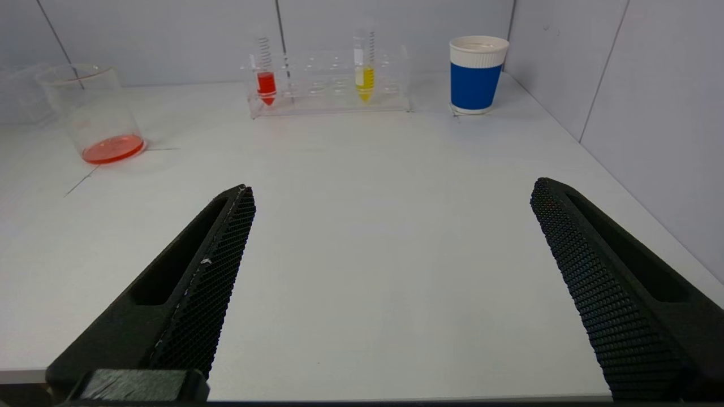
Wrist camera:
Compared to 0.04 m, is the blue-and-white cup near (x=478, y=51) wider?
Yes.

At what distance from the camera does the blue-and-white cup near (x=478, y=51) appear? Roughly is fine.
~46 cm.

